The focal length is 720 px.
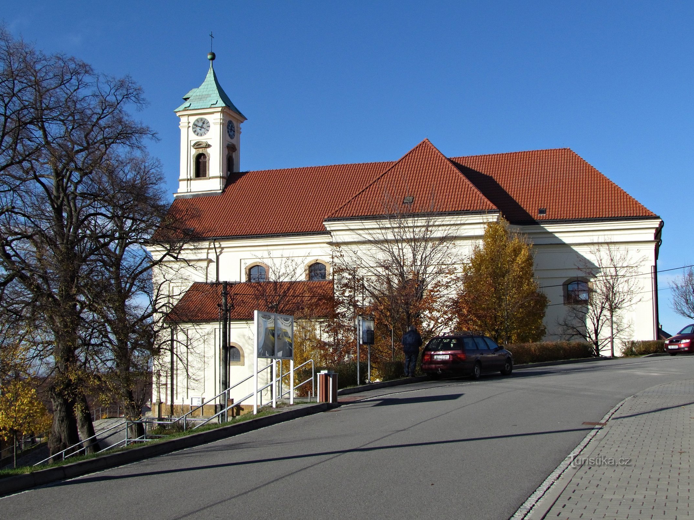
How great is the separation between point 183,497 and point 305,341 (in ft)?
104

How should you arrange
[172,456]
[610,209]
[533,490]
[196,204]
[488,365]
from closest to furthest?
[533,490] → [172,456] → [488,365] → [610,209] → [196,204]

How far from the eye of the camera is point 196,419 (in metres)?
27.9

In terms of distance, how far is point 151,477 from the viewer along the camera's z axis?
8883mm

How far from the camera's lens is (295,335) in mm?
41126

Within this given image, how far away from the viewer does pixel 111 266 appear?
26580 millimetres

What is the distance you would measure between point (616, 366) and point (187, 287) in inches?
1096

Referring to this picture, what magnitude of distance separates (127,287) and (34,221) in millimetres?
4226

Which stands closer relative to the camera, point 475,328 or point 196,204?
point 475,328

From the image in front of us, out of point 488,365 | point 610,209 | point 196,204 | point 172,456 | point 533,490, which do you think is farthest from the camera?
point 196,204

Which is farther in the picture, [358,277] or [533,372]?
[358,277]

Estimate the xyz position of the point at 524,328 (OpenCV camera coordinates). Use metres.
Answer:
(9.38, 3.64, 38.09)

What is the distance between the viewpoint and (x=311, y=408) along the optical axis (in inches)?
595

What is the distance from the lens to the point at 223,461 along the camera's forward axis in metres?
9.86

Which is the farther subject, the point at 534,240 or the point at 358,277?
the point at 534,240

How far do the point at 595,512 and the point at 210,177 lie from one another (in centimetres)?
5022

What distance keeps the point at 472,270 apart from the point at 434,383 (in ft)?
51.8

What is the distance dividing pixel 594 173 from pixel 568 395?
1310 inches

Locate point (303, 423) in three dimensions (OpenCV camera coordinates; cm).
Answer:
(-81, 307, 1348)

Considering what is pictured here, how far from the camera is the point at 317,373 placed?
1914 cm

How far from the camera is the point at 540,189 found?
155 ft

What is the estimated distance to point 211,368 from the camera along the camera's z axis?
1710 inches

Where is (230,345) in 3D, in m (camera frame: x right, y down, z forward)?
(-6.97, 5.15, 43.10)
